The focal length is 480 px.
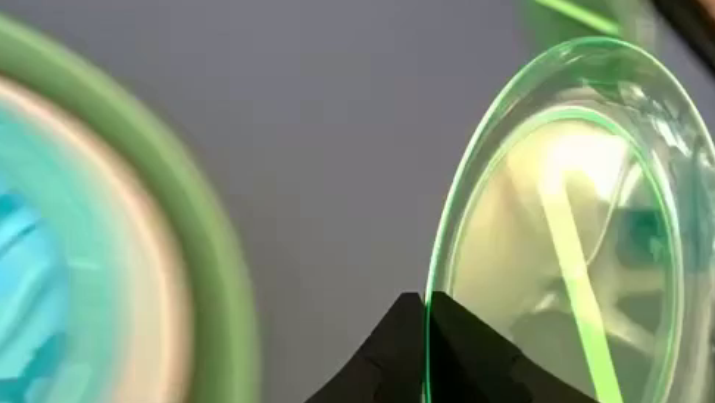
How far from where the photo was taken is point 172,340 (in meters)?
0.185

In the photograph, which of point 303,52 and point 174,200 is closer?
point 174,200

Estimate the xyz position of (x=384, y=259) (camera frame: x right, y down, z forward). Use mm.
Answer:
(16, 33, 270)

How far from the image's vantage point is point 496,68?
355mm

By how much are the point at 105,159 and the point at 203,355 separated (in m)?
0.084

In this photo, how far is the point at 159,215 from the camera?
0.627 ft

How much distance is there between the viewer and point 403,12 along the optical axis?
32.3cm

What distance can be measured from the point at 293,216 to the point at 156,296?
0.271 ft

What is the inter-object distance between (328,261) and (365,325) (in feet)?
0.134

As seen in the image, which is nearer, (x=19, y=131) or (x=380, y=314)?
(x=19, y=131)

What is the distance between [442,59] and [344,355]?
0.207 meters

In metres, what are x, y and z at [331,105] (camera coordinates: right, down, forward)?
(-0.014, -0.055, 0.278)

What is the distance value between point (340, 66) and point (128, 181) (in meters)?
0.146

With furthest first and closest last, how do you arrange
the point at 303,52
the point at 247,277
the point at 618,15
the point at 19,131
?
the point at 618,15 → the point at 303,52 → the point at 247,277 → the point at 19,131

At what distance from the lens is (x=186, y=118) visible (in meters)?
0.236

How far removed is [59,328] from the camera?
0.174 m

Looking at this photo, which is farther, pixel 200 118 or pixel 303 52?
pixel 303 52

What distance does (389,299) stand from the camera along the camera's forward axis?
26.6 centimetres

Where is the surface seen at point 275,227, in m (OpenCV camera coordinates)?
(-0.041, 0.013, 0.244)

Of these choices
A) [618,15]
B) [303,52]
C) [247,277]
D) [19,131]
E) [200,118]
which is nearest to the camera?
[19,131]

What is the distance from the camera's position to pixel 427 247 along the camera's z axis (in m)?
0.285

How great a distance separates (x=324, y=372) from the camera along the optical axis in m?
0.238

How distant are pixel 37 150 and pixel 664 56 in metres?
0.545
